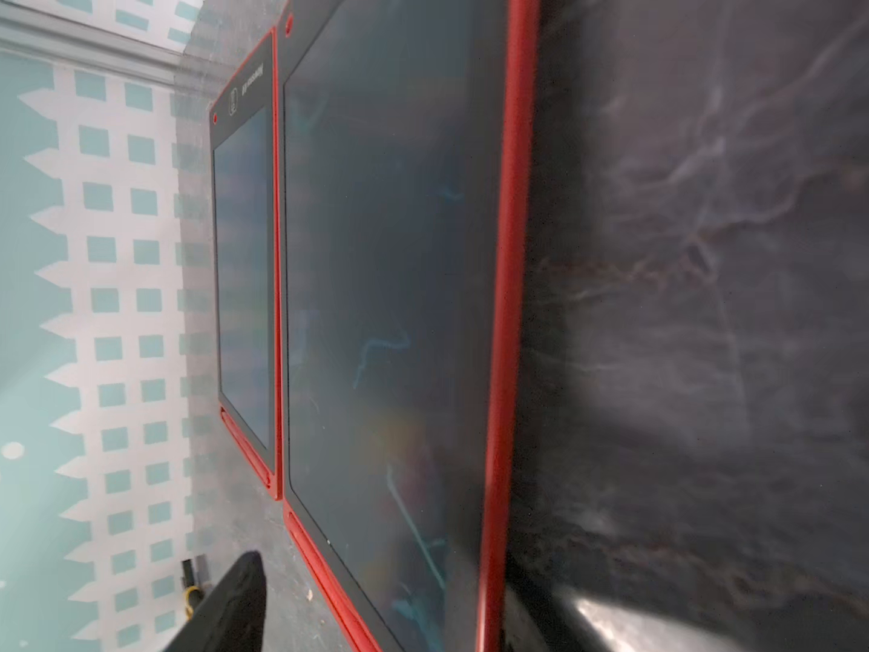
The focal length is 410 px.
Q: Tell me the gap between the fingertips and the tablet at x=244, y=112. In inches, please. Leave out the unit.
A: 9.1
